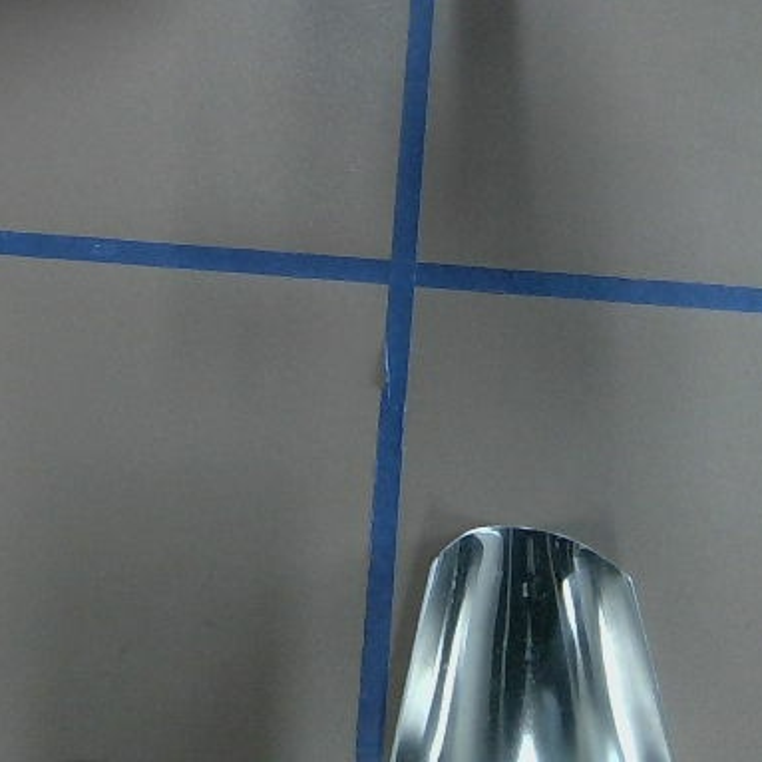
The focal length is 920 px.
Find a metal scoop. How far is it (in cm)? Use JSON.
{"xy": [522, 653], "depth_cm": 32.3}
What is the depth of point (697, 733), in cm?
33.1
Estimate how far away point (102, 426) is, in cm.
35.7
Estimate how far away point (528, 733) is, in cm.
31.5
